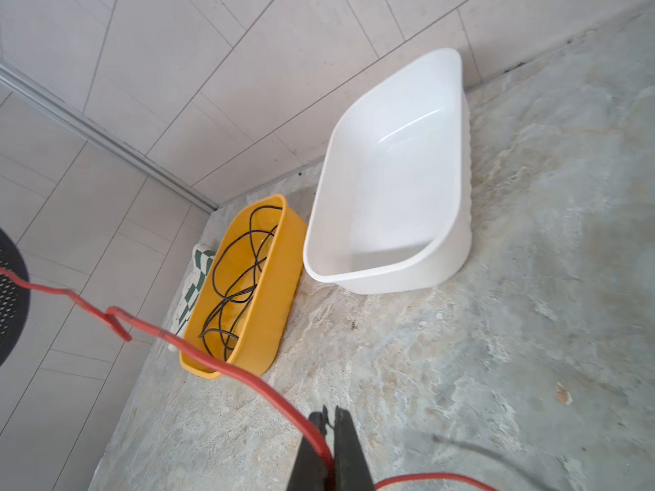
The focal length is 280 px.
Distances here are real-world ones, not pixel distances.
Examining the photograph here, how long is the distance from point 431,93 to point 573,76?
0.422ft

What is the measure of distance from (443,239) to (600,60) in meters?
0.22

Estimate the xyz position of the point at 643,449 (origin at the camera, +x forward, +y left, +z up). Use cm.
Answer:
(13.7, -16.4, -9.8)

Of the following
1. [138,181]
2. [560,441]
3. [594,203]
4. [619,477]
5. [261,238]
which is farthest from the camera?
[138,181]

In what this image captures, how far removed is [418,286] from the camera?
0.833ft

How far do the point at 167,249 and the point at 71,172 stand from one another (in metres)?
0.25

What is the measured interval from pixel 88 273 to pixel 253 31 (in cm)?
61.5

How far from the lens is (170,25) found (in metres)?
0.43

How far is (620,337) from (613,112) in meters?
0.17

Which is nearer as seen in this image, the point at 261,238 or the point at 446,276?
the point at 446,276

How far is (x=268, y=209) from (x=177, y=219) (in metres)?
0.48

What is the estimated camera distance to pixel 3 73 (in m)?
0.59

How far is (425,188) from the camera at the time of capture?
0.32 metres

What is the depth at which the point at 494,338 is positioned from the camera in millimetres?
206

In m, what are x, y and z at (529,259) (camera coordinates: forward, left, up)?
(0.216, -0.156, -0.011)

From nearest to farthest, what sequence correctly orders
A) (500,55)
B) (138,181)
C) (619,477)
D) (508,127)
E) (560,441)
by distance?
(619,477), (560,441), (508,127), (500,55), (138,181)

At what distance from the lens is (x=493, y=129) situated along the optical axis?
0.30 m

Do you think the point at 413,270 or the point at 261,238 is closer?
the point at 413,270

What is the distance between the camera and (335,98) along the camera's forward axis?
0.45 metres

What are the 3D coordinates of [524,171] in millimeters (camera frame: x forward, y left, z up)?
(253, -174, 60)

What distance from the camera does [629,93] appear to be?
0.23 metres

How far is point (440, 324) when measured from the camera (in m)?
0.24

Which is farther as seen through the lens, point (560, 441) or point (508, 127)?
point (508, 127)
